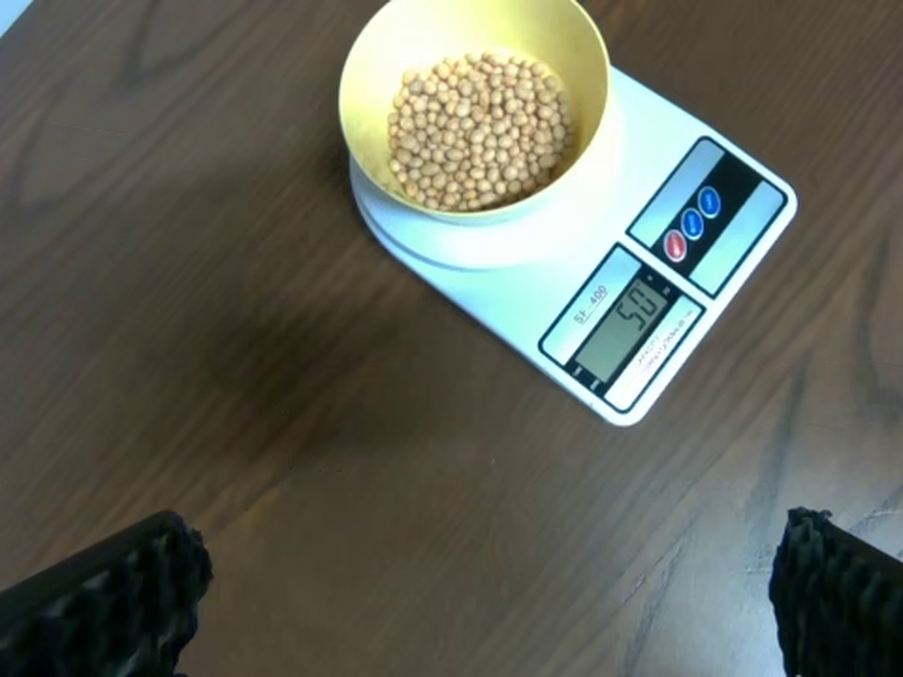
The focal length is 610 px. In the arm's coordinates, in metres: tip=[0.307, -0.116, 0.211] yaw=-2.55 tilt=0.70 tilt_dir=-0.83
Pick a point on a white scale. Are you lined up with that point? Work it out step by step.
White scale: pixel (604, 279)
Where the gripper would land if lowered vertically: (544, 509)
Offset right in the picture: about 0.032 m
Offset up in the picture: about 0.111 m
Picture right, in the arm's axes = (cos(yaw), sin(yaw)) = (cos(-2.55), sin(-2.55)) = (-0.830, -0.558)
Picture up, in the arm's axes = (-sin(yaw), cos(yaw)) = (0.558, -0.830)
Move = offset right * picture right + offset up * picture up = 0.032 * (-0.830, -0.558) + 0.111 * (0.558, -0.830) = (0.035, -0.110) m
Target = tip + move = (0.307, -0.116) + (0.035, -0.110) = (0.342, -0.226) m
Length of the move = sqrt(0.035^2 + (-0.110)^2) = 0.115 m
Lined up (within 0.02 m)? 0.115 >= 0.02, so no
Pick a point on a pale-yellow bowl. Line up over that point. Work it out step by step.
Pale-yellow bowl: pixel (420, 31)
Where the gripper would land if lowered vertically: (544, 509)
Offset right in the picture: about -0.053 m
Offset up in the picture: about 0.222 m
Picture right, in the arm's axes = (cos(yaw), sin(yaw)) = (cos(-2.55), sin(-2.55)) = (-0.830, -0.558)
Picture up, in the arm's axes = (-sin(yaw), cos(yaw)) = (0.558, -0.830)
Move = offset right * picture right + offset up * picture up = -0.053 * (-0.830, -0.558) + 0.222 * (0.558, -0.830) = (0.168, -0.155) m
Target = tip + move = (0.307, -0.116) + (0.168, -0.155) = (0.475, -0.271) m
Length of the move = sqrt(0.168^2 + (-0.155)^2) = 0.229 m
Already lined up (within 0.02 m)? 0.229 >= 0.02, so no
